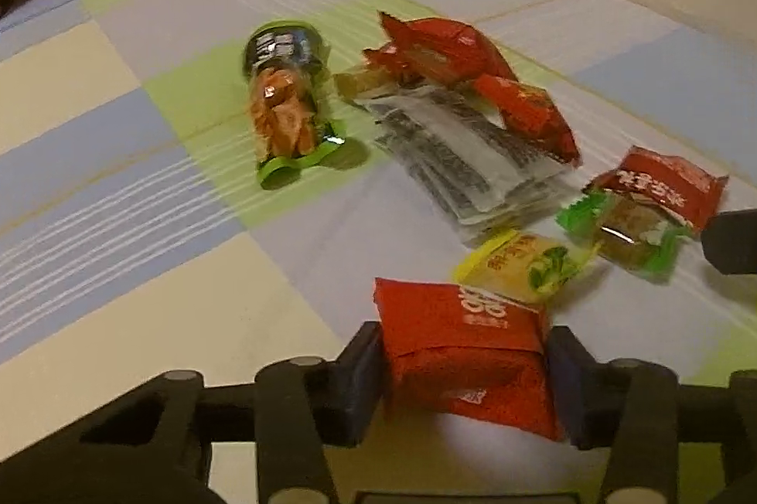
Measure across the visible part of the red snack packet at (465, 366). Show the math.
Real span ≈ 3.3 cm
Edge pixels: (454, 413), (483, 292)
Apparent span = sqrt((483 - 454)^2 + (413 - 292)^2) = 124 px
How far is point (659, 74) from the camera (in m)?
0.298
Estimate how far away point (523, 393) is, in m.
0.139
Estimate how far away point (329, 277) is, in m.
0.193
